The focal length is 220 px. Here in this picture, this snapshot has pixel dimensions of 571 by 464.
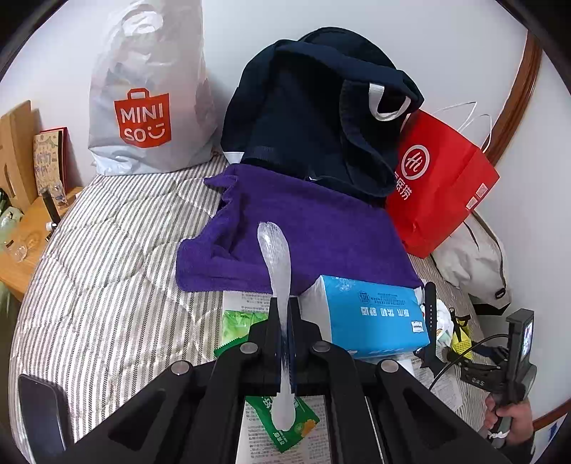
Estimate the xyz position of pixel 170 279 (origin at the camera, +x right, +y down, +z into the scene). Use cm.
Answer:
(-12.7, 3.6, 22.6)

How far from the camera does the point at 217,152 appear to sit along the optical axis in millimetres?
420

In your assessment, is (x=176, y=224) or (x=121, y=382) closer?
(x=121, y=382)

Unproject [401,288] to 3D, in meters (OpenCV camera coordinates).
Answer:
(0.158, 0.054, 0.254)

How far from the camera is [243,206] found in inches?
13.10

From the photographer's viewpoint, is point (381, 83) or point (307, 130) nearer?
point (381, 83)

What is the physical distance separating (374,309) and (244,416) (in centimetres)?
17.2

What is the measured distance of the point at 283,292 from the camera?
0.119m

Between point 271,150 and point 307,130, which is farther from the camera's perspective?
point 307,130

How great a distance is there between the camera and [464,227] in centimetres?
39.7

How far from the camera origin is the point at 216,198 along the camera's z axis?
336mm

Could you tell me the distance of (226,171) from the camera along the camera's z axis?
0.330m

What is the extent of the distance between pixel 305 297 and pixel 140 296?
0.192m

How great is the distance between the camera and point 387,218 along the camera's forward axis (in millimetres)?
419

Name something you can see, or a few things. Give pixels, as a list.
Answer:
- clear plastic strip [277, 264]

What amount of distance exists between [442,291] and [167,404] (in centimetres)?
53.0

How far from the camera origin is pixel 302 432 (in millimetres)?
155

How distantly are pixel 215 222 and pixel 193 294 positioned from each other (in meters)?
0.087
